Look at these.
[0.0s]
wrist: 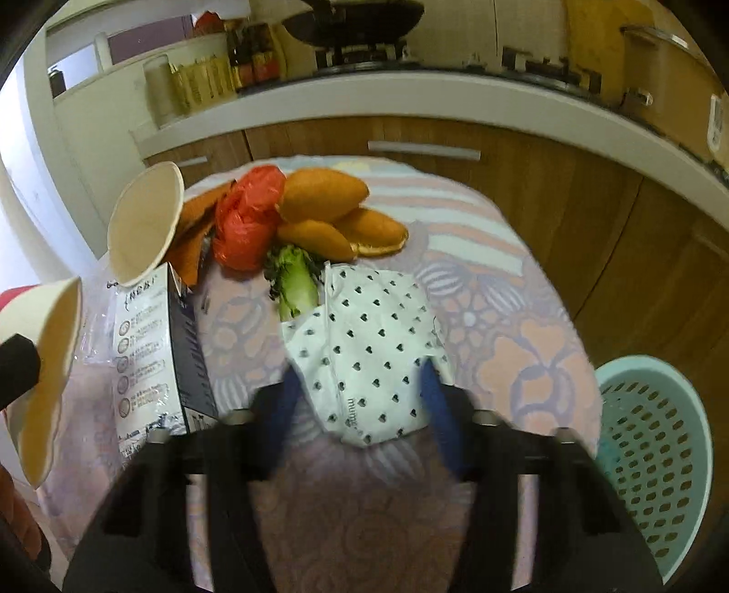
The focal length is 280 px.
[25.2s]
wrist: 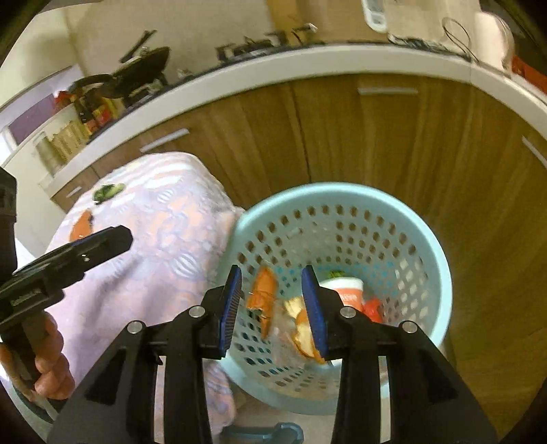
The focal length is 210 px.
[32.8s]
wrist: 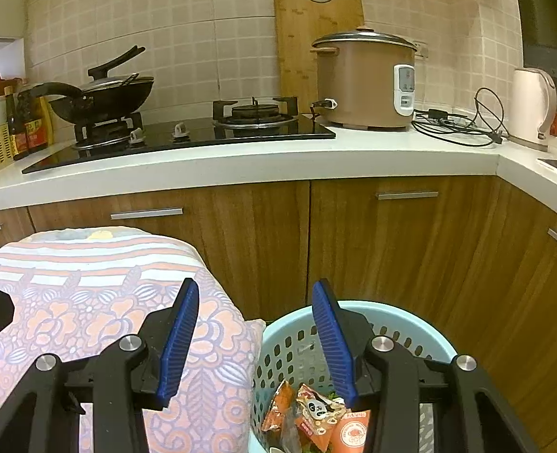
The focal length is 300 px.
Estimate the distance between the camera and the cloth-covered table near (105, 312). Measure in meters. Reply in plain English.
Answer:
I'd say 0.294 meters.
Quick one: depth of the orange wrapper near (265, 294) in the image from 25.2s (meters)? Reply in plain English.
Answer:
0.262 meters.
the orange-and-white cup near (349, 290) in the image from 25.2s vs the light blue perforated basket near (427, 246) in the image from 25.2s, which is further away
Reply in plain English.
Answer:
The orange-and-white cup is the more distant one.
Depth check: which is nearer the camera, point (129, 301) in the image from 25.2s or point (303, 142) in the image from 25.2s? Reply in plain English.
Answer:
It looks like point (129, 301) in the image from 25.2s is nearer.
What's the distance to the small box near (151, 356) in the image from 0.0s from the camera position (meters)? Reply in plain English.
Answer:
I'd estimate 0.118 meters.
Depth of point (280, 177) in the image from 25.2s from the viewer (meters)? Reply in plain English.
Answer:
The depth is 0.511 meters.
